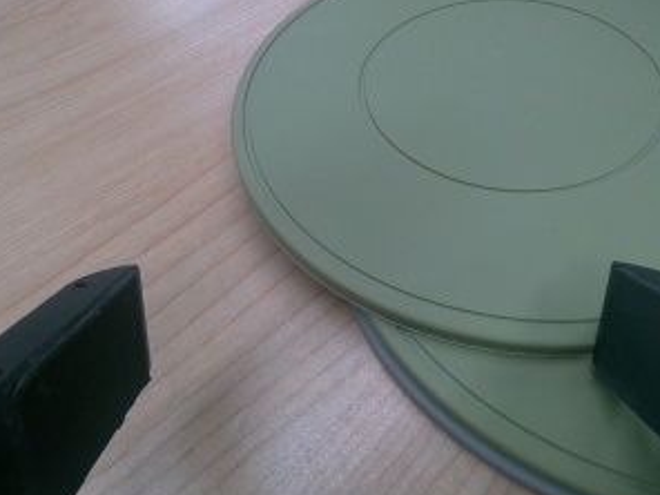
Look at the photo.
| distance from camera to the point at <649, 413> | 7.8 cm. |
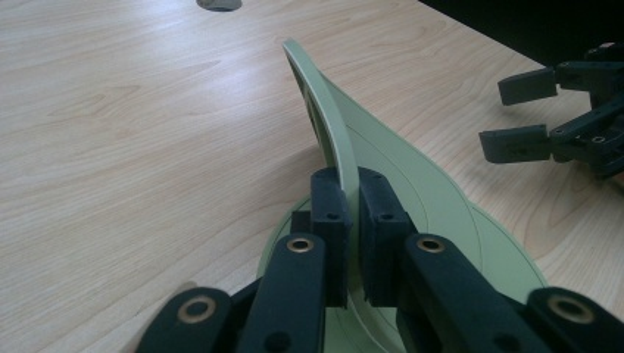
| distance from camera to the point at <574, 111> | 31.0 cm. |
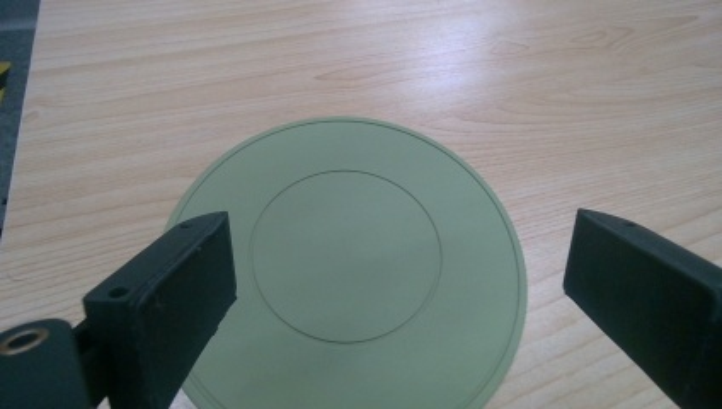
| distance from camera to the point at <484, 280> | 15.9 cm. |
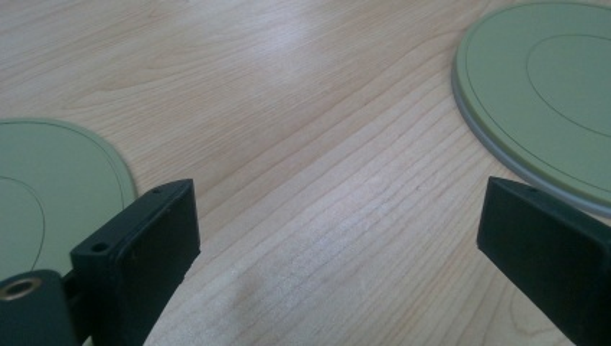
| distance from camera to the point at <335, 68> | 19.7 cm. |
